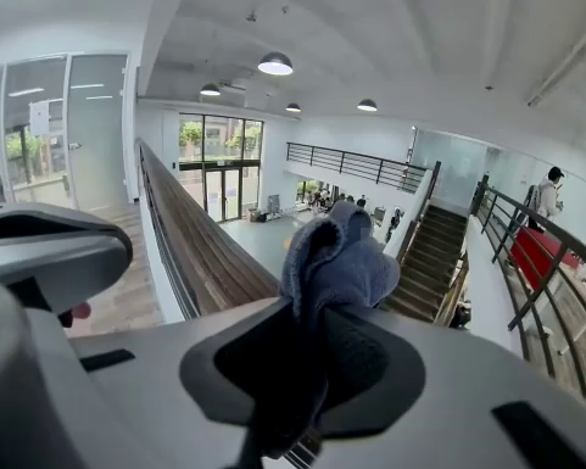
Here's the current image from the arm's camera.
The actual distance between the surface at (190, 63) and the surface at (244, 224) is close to 6.22 m.
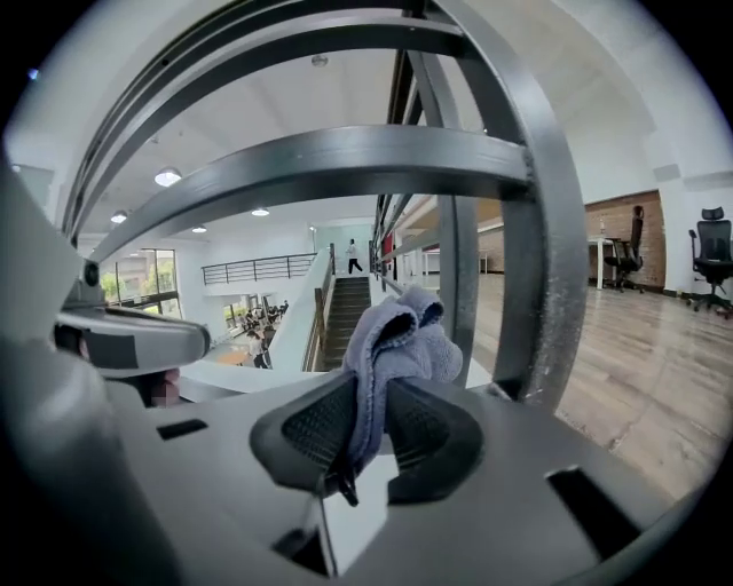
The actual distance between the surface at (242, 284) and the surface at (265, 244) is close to 1.89 m.
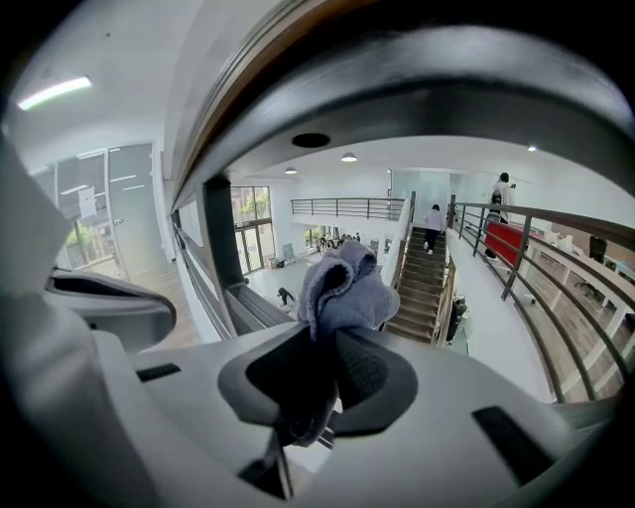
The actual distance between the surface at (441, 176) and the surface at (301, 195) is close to 6.95 m.
